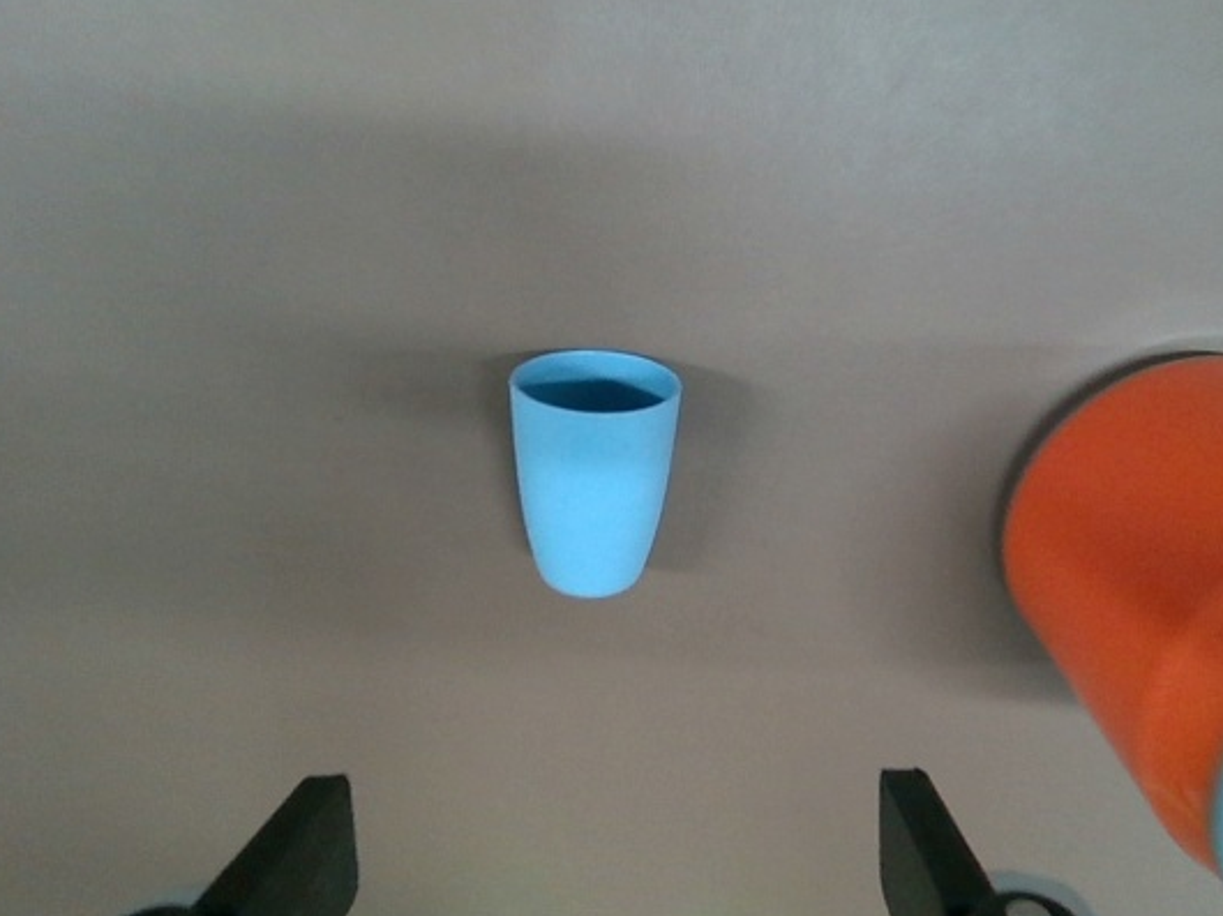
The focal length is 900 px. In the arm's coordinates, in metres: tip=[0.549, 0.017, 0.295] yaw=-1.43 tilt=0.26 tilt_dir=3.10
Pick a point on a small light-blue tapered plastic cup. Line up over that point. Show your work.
Small light-blue tapered plastic cup: pixel (561, 451)
Going straight down, the gripper lands at: (677, 366)
Offset right in the image ~ -0.050 m
Offset up in the image ~ -0.024 m
Image right, in the arm's axes = (cos(yaw), sin(yaw)) = (cos(-1.43), sin(-1.43)) = (0.140, -0.990)
Image up, in the arm's axes = (-sin(yaw), cos(yaw)) = (0.990, 0.140)
Move = offset right * image right + offset up * image up = -0.050 * (0.140, -0.990) + (-0.024) * (0.990, 0.140) = (-0.031, 0.046) m
Target = tip + move = (0.549, 0.017) + (-0.031, 0.046) = (0.518, 0.063) m
Distance to move = sqrt((-0.031)**2 + 0.046**2) = 0.055 m
Lined up to begin with (within 0.02 m)? 0.055 >= 0.02, so no
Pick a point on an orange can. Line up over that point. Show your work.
Orange can: pixel (1208, 513)
Going straight down, the gripper lands at: (677, 366)
Offset right in the image ~ 0.200 m
Offset up in the image ~ -0.023 m
Image right, in the arm's axes = (cos(yaw), sin(yaw)) = (cos(-1.43), sin(-1.43)) = (0.140, -0.990)
Image up, in the arm's axes = (-sin(yaw), cos(yaw)) = (0.990, 0.140)
Move = offset right * image right + offset up * image up = 0.200 * (0.140, -0.990) + (-0.023) * (0.990, 0.140) = (0.005, -0.201) m
Target = tip + move = (0.549, 0.017) + (0.005, -0.201) = (0.554, -0.184) m
Distance to move = sqrt(0.005**2 + (-0.201)**2) = 0.201 m
Lined up to begin with (within 0.02 m)? 0.201 >= 0.02, so no
